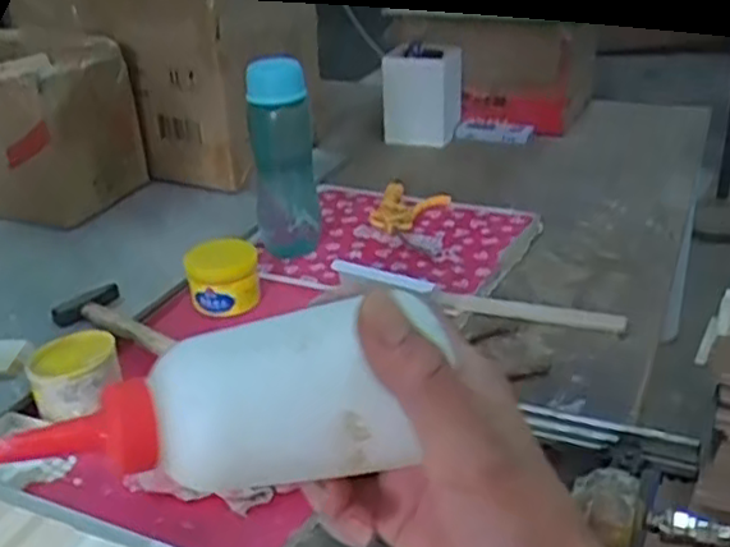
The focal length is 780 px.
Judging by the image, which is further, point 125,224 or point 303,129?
point 125,224

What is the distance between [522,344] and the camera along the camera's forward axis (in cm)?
79.7

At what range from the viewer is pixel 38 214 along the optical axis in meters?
1.120

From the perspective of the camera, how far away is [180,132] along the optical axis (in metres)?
1.252

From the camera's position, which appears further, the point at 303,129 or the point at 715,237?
the point at 715,237

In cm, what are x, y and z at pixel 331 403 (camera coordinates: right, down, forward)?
(-1.1, 4.2, 25.5)

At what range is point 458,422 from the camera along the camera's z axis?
24.2cm

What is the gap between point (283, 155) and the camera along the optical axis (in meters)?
1.011

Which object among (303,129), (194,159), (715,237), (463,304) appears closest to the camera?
(463,304)

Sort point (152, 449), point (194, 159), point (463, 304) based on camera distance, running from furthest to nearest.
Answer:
point (194, 159), point (463, 304), point (152, 449)

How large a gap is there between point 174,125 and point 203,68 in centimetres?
11.3

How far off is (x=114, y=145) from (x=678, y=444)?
91.7cm

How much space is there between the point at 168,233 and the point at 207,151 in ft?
0.677

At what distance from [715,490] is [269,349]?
0.768 meters

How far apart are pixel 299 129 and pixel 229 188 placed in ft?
0.936

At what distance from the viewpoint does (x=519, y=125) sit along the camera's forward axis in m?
1.618

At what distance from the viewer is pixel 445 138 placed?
161.3cm

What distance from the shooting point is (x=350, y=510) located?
28.1cm

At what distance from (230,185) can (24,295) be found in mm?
391

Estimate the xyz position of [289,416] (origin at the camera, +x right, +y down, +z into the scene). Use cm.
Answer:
(-2.4, 4.6, 25.0)

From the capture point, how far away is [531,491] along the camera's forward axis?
24.8 cm

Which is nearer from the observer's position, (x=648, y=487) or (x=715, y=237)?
(x=648, y=487)

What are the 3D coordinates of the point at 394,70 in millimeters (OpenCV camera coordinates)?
(59, -408, 1575)
